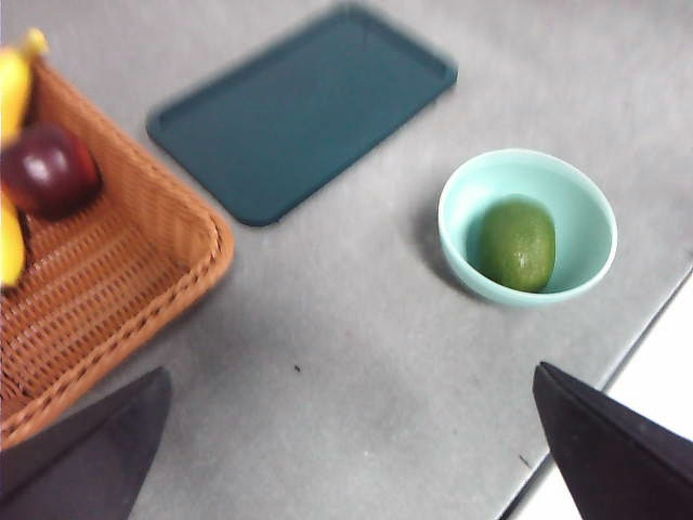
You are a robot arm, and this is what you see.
Question: Can you tell how far the bowl is from the camera in centimeters? Just the number.
Answer: 40.5

Question: Find an avocado. Give the pixel, then the depth in centimeters.
Answer: (520, 243), 34.4 cm

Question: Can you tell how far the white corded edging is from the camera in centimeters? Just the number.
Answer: White corded edging not found.

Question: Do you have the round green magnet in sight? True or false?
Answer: False.

